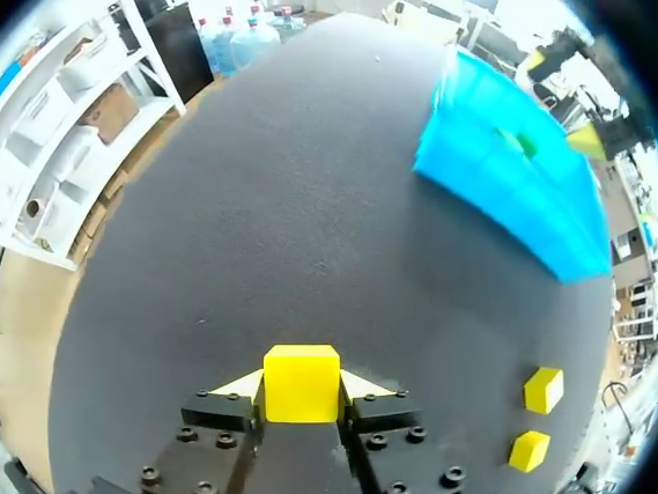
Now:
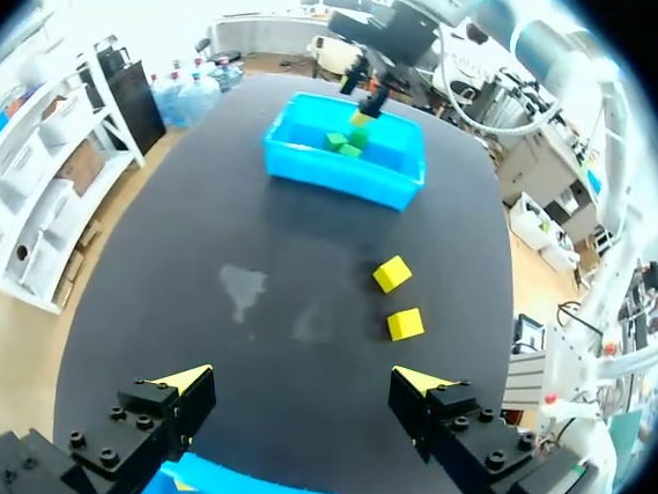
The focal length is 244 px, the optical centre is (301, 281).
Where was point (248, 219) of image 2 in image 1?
[378, 260]
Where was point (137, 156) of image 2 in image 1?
[177, 104]
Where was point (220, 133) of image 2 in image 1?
[308, 73]
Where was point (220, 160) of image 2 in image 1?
[313, 116]
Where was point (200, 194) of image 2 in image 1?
[274, 180]
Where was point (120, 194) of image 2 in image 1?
[154, 144]
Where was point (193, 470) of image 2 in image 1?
out of view
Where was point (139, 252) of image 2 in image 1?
[143, 287]
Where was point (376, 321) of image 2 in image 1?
[505, 443]
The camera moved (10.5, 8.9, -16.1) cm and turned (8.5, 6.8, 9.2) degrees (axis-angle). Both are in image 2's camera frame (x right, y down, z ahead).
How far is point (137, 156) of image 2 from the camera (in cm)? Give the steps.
Match in image 1: (177, 104)
Lens distortion: too large to triangulate
Estimated depth ≈ 115.3 cm
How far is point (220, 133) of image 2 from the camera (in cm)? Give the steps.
Match in image 1: (308, 73)
Lens distortion: too large to triangulate
Estimated depth ≈ 39.0 cm
